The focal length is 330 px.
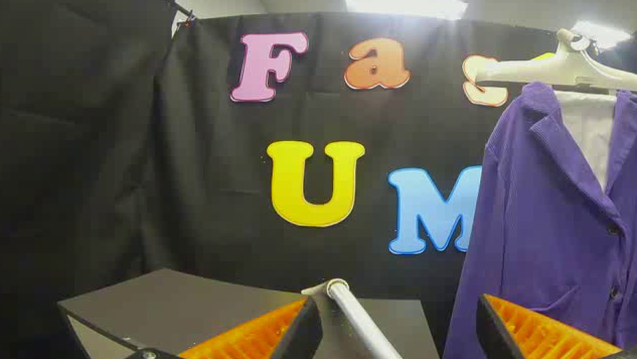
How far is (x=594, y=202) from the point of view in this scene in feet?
1.183

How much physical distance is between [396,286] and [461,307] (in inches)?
21.11

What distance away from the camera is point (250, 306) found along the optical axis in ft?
1.574

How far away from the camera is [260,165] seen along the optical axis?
1058 millimetres

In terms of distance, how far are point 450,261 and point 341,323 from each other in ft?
2.078

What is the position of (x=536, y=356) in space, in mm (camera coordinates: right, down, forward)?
(65, 69, 75)

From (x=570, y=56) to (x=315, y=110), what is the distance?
803 mm

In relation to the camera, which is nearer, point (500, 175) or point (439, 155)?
point (500, 175)

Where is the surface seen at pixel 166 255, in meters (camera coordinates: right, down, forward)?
(-0.500, 0.277, 0.958)

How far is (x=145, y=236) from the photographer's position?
0.956 m

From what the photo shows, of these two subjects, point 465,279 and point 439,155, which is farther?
point 439,155

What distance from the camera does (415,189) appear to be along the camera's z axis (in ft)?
3.255

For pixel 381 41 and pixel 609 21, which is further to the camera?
pixel 609 21

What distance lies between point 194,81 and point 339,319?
976 mm

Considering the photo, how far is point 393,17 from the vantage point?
44.12 inches

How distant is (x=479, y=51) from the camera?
1042 millimetres

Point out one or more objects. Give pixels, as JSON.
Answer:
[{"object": "pale hanger", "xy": [565, 73]}]

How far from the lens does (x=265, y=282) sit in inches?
39.05
